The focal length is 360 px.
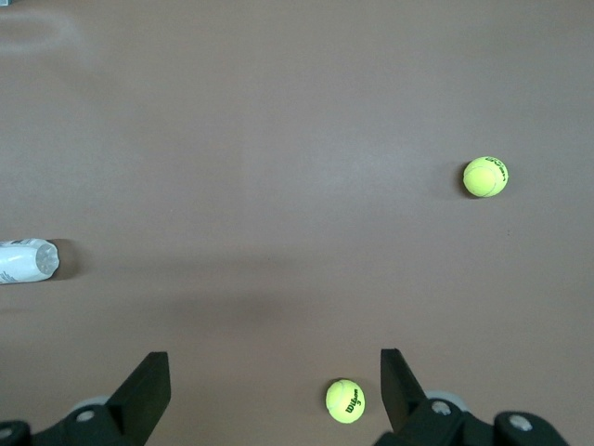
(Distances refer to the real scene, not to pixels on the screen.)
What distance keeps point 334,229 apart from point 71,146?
49.8cm

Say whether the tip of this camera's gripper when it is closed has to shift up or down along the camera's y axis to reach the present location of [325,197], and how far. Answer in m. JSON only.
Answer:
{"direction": "up", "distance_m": 0.108}

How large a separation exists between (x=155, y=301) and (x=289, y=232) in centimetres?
27.9

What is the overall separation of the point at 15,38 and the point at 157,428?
0.76 metres

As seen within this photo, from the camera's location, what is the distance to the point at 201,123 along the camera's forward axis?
2.080 feet

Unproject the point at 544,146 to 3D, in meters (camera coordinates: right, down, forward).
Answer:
(0.428, -0.136, 0.621)

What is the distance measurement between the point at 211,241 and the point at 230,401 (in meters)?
0.30

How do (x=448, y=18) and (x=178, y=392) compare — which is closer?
(x=448, y=18)

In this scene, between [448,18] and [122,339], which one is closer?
[448,18]

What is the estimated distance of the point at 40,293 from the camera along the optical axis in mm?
666

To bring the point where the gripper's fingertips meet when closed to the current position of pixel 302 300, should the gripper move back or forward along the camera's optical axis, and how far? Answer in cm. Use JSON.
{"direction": "forward", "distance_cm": 48.9}

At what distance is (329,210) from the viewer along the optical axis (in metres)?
0.64

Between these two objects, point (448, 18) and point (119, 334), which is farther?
point (119, 334)

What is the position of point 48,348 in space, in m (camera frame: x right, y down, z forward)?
(-0.474, 0.235, 0.673)

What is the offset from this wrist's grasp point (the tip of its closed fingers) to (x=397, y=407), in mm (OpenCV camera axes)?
(45, 4, -40)

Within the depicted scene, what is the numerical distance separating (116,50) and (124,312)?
18.58 inches

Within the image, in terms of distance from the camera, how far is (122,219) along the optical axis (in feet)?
2.13

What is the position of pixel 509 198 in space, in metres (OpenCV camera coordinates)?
(0.371, -0.046, 0.630)

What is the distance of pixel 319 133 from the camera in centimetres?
63.0

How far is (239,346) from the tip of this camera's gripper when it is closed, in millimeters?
535

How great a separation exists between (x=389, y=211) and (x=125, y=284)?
49.9 cm

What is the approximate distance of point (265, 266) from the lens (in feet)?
2.13

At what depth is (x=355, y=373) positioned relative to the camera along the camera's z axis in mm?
661

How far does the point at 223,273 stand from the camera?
2.144 feet

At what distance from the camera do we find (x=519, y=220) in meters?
0.63
